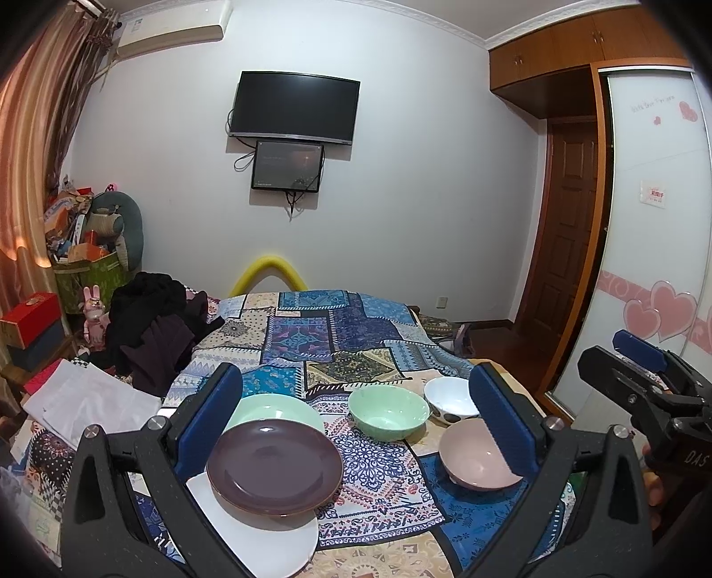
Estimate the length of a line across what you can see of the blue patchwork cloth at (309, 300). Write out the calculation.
Real span ≈ 25.0 cm
Endpoints: (279, 301), (348, 299)
Span in the image = √((348 − 279)² + (301 − 299)²) = 69 px
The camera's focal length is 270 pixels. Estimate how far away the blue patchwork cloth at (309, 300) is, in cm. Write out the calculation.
Distance from the camera = focal length × real span ÷ span in the image = 270 × 25.0 ÷ 69 = 97.8 cm
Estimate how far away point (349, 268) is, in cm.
174.0
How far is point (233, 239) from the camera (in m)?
1.495
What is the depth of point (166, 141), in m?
1.174
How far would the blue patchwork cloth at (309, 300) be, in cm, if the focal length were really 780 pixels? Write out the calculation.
Distance from the camera = focal length × real span ÷ span in the image = 780 × 25.0 ÷ 69 = 282.6 cm
